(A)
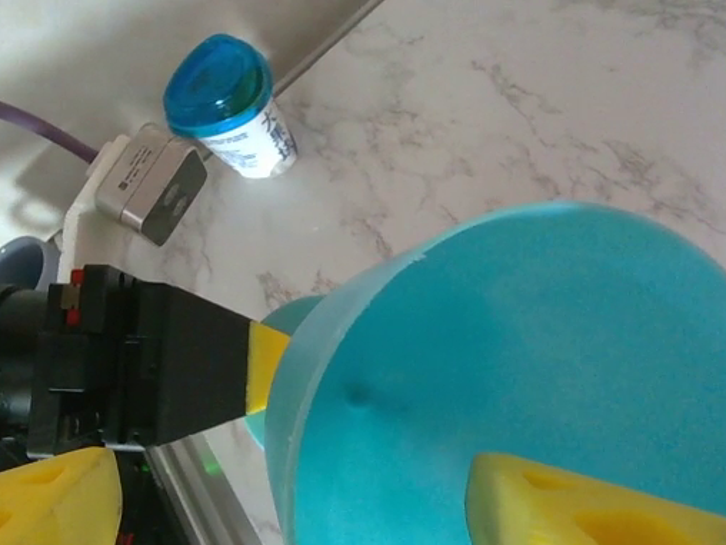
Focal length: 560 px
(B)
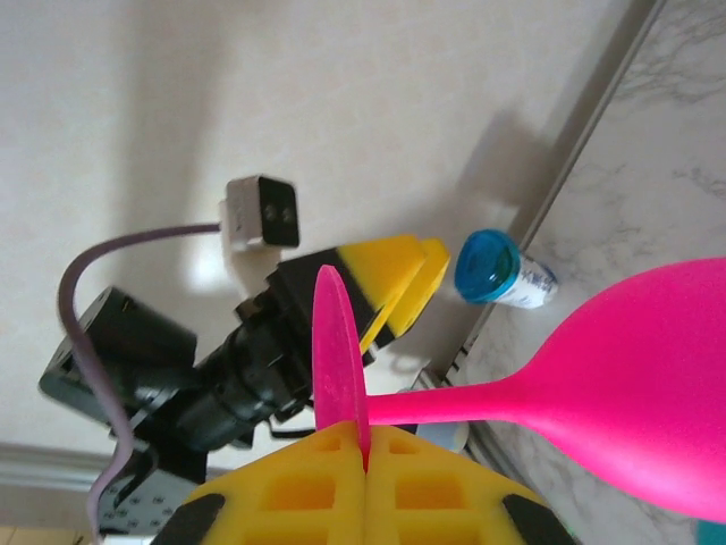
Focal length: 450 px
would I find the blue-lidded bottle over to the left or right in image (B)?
Right
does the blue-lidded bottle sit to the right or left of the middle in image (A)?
Left
